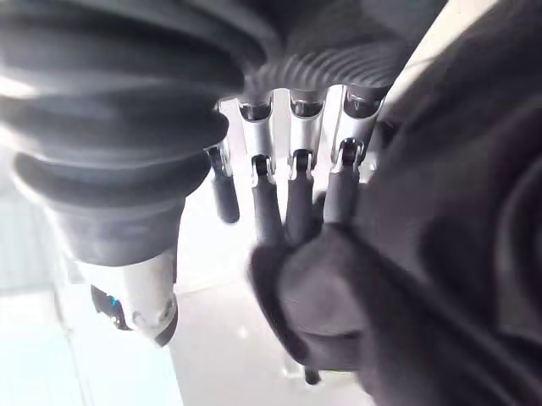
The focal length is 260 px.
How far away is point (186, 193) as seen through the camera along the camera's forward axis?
6.3 centimetres

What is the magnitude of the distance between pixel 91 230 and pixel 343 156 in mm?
108

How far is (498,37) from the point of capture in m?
0.124

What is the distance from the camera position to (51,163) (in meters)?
0.051

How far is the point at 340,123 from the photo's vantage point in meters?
0.108

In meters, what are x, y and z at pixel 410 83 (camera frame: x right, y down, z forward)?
(0.086, -0.076, 0.149)

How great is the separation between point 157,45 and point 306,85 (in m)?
0.038

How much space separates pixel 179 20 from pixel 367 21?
3.5 centimetres

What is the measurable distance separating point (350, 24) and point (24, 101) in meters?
0.059

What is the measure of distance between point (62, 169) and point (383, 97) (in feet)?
0.322

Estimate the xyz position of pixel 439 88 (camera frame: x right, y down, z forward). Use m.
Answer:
(0.093, -0.066, 0.135)

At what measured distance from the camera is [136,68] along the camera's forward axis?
39 millimetres

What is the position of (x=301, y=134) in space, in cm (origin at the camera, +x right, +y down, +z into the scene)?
(1.8, -3.7, 12.2)

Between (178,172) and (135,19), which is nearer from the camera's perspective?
(135,19)

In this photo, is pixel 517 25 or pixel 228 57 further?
pixel 517 25

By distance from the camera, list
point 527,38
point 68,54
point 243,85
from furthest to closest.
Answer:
point 527,38, point 243,85, point 68,54

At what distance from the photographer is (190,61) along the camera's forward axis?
0.043 m

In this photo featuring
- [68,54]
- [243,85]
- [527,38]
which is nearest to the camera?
[68,54]

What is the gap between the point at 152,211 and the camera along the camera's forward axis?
62mm

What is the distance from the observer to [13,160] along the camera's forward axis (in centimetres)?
6.2

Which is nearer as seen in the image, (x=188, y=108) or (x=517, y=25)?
(x=188, y=108)

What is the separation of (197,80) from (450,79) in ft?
0.480

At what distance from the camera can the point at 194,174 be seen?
63mm
